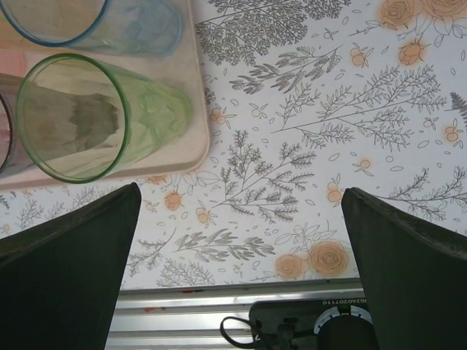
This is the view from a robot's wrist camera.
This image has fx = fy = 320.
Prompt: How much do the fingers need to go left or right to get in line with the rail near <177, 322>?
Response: Left: 7.6 centimeters

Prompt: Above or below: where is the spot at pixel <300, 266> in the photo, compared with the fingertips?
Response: Below

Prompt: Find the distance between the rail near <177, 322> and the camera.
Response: 37.4 centimeters

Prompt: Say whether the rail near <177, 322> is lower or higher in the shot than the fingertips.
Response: Lower

